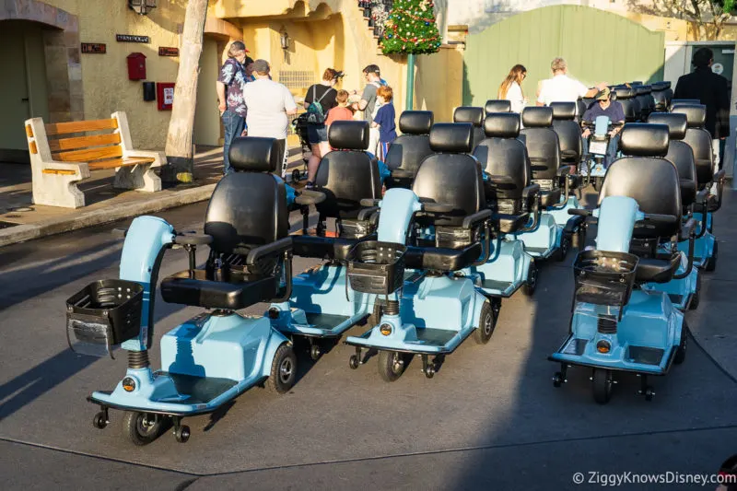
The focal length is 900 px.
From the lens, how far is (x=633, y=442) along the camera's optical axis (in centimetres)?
441

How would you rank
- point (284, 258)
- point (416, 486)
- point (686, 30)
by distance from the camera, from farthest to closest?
1. point (686, 30)
2. point (284, 258)
3. point (416, 486)

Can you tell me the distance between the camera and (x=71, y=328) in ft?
13.6

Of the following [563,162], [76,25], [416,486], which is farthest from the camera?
[76,25]

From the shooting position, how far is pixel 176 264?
7.92m

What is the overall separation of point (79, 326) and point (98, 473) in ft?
2.20

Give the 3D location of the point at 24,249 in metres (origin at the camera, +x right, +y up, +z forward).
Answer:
(-3.24, -0.03, 8.48)

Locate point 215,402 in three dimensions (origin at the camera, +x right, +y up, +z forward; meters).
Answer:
(-0.76, -0.78, 4.46)

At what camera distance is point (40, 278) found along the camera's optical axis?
748 centimetres

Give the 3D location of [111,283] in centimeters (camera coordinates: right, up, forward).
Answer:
(-123, -18, 432)

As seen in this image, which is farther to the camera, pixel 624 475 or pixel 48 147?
pixel 48 147

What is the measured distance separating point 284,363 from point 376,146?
6698mm

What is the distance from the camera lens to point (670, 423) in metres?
4.64

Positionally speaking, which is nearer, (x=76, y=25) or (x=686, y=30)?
(x=76, y=25)

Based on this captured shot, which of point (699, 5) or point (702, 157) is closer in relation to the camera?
point (702, 157)

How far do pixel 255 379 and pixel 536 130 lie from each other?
5.06 m

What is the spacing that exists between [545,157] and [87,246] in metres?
4.54

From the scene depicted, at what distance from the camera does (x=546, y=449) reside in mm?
4324

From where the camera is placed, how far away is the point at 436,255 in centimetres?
580

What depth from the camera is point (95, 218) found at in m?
9.65

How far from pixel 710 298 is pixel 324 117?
6.39 m

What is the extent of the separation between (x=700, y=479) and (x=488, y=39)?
18147 mm

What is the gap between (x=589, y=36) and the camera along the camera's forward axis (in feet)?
67.0
